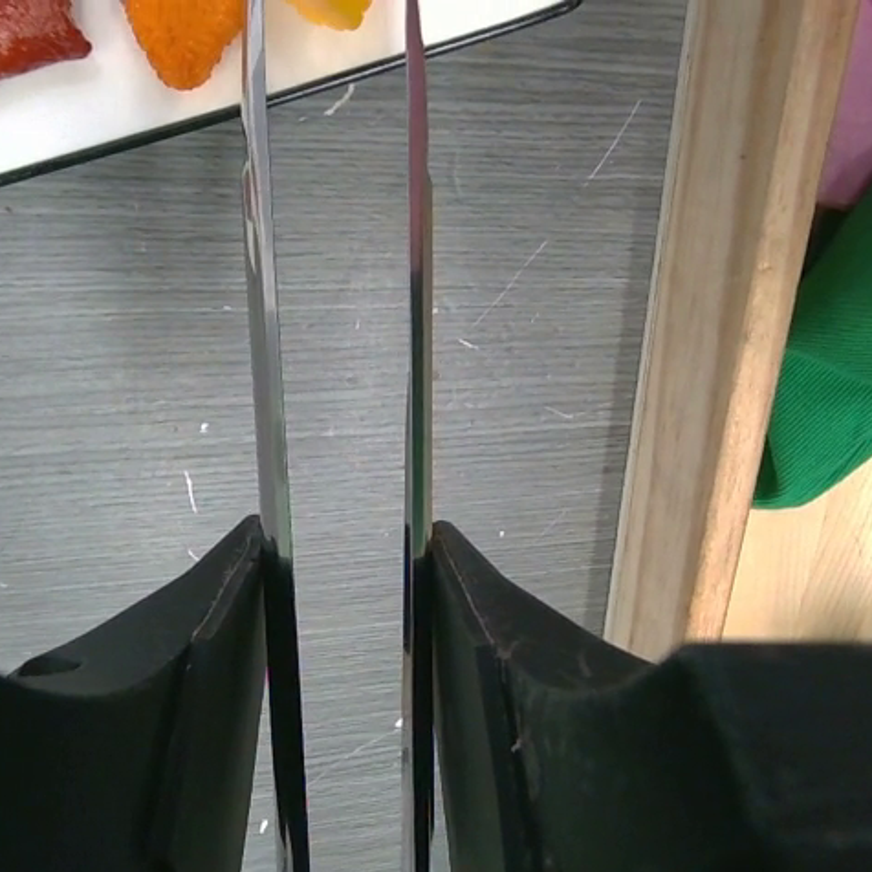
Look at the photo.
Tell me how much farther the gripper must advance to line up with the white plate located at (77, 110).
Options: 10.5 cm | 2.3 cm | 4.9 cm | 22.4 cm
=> 10.5 cm
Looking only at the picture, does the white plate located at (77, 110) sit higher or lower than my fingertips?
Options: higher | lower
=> higher
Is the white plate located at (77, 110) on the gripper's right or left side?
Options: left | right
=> left
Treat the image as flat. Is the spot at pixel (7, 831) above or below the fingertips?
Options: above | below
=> below
